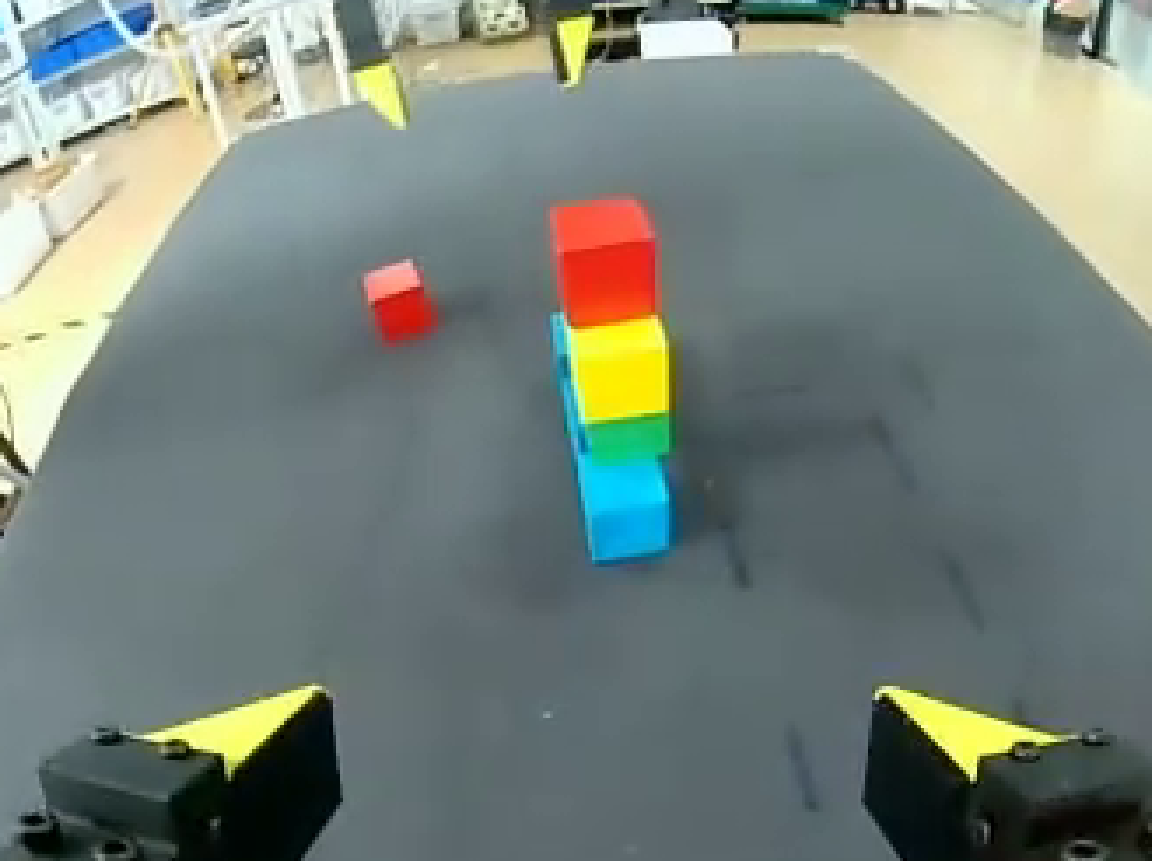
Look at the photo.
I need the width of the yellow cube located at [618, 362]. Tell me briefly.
Around 1.1in across.
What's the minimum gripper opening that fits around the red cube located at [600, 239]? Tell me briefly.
Close to 1.2in.
